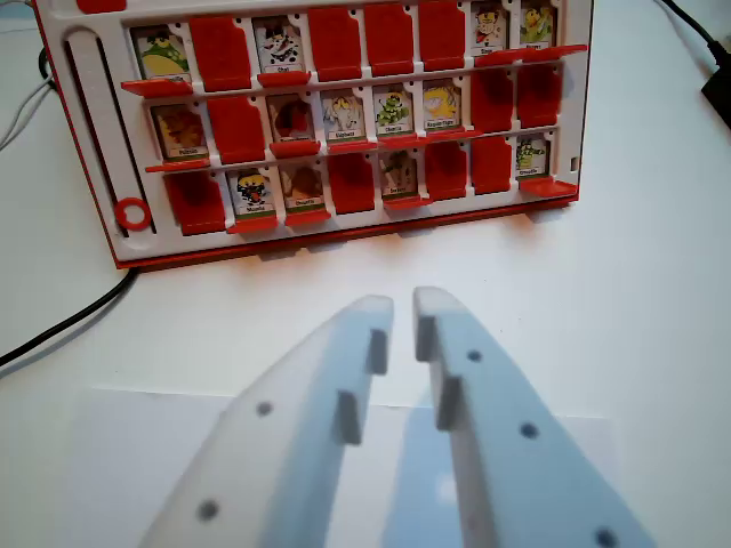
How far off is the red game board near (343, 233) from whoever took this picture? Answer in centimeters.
around 26.1 centimeters
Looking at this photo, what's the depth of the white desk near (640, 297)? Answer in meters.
around 0.257 meters
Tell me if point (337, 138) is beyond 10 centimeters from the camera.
yes
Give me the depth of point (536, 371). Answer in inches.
around 9.2 inches
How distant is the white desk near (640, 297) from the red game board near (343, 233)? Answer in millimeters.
around 197 millimeters
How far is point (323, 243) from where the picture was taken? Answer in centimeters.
around 26.7 centimeters
